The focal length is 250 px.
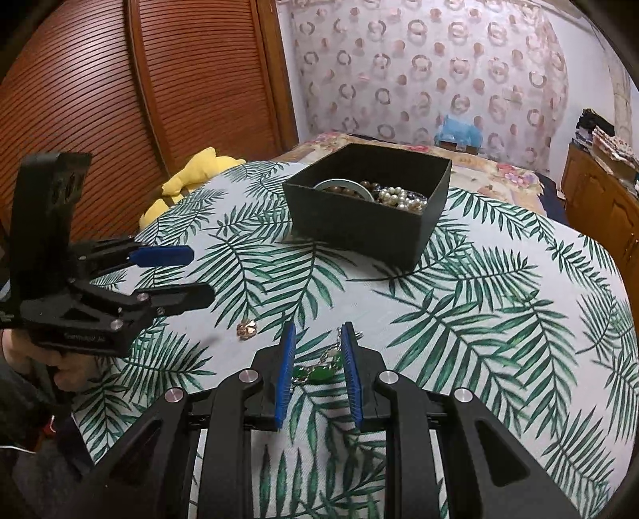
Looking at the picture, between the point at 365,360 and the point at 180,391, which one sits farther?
the point at 365,360

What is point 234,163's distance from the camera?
72.1 cm

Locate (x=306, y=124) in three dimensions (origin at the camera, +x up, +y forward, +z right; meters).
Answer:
(1.431, 2.128, -0.122)

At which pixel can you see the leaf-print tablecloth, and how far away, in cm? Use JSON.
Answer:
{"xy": [459, 319], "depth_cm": 15.4}

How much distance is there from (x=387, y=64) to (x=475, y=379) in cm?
215.5

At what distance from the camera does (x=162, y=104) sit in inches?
25.24

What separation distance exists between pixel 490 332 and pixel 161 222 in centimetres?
44.0

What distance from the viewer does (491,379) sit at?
0.385ft

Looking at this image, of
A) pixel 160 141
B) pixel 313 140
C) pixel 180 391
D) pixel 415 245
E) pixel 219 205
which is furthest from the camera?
pixel 313 140

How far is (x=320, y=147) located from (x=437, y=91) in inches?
45.56

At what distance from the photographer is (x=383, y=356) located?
14.7 cm

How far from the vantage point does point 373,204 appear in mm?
169

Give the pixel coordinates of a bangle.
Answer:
(339, 185)

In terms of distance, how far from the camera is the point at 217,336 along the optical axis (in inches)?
6.88

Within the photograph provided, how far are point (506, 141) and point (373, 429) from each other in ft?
7.083

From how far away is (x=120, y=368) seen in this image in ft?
0.515

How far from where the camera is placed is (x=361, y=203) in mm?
175

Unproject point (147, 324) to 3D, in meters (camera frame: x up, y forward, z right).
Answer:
(-0.031, 0.111, -0.096)

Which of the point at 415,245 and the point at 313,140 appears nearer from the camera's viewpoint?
the point at 415,245
